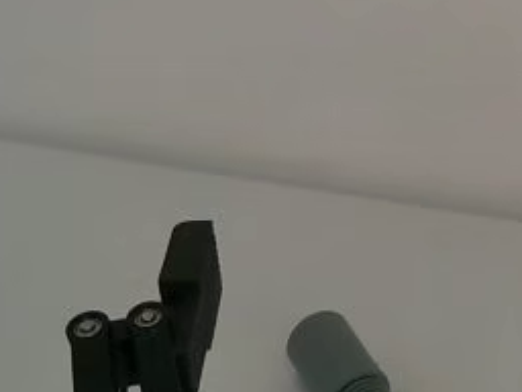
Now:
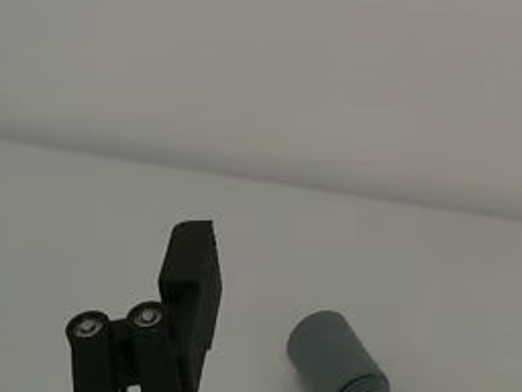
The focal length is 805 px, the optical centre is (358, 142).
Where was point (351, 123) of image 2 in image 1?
[346, 124]
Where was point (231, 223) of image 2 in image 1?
[230, 223]
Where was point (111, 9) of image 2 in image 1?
[102, 10]
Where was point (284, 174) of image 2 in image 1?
[279, 175]
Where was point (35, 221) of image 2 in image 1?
[27, 226]
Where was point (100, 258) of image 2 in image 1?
[94, 263]
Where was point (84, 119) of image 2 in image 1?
[76, 121]
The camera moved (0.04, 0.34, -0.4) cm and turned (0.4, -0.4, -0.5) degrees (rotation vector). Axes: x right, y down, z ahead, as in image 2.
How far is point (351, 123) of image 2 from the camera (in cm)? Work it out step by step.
Same point in image 1: (346, 124)
Lens distortion: small
Corrected for the turn = (346, 124) rotated by (-0.4, 0.4, 0.5) degrees = (352, 130)
Parallax in y = 130 − 123 = 7 px, too small to triangulate
Depth by eye ≈ 43.5 cm
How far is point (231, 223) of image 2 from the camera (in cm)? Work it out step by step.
Same point in image 1: (230, 223)
Lens distortion: small
Corrected for the turn = (230, 223) rotated by (-0.4, 0.4, 0.5) degrees = (235, 227)
Parallax in x = 235 − 231 = 4 px, too small to triangulate
Depth by eye ≈ 39.9 cm
